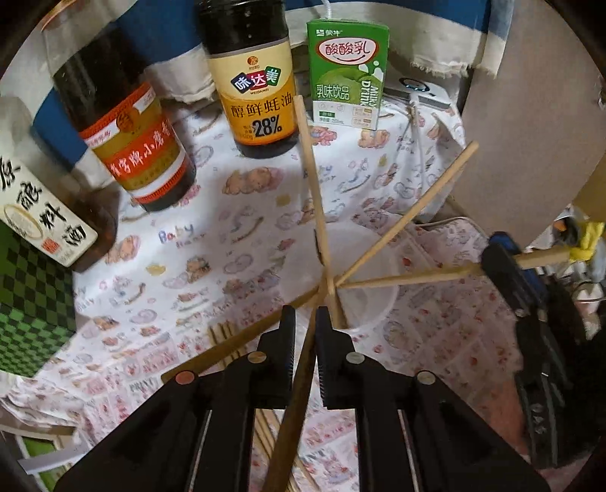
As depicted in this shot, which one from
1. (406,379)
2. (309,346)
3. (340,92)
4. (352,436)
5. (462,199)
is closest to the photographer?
(406,379)

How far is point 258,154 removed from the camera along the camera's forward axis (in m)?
0.182

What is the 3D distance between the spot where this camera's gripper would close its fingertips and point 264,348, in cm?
4.6

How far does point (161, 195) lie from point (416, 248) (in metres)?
0.298

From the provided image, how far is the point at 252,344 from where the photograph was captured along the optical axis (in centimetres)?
26.6

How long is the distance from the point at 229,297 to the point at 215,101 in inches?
9.31

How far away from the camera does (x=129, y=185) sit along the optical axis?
0.137 m

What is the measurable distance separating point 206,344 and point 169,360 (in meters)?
0.065

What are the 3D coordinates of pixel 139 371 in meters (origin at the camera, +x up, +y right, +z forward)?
(-0.173, -0.235, 0.242)

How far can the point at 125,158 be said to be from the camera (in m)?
0.115

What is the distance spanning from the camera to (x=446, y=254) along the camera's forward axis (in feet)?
0.949

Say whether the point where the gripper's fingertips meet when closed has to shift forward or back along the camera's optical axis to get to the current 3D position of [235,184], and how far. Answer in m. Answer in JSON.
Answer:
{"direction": "forward", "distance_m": 0.045}

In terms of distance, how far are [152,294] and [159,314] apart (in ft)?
0.155

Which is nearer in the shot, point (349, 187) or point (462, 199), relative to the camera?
point (349, 187)

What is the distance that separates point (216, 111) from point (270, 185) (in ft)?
0.390

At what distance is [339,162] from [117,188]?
0.233 meters

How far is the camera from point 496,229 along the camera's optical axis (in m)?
0.289

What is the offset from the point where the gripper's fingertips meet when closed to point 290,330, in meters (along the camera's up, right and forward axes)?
(0.001, -0.005, -0.033)

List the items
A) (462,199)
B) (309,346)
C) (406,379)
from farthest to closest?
(462,199) → (309,346) → (406,379)

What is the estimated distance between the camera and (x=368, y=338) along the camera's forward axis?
24.7cm

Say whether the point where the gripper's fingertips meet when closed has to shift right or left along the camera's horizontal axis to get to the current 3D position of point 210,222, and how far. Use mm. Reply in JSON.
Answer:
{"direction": "left", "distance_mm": 73}

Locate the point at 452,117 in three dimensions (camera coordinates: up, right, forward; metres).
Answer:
(0.183, 0.204, 0.226)

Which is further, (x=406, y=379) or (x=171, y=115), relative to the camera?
(x=171, y=115)

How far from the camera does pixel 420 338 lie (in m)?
0.237

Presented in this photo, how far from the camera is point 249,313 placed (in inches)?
10.87

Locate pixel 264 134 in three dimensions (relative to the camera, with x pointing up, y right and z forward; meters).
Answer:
(0.091, -0.029, 0.163)
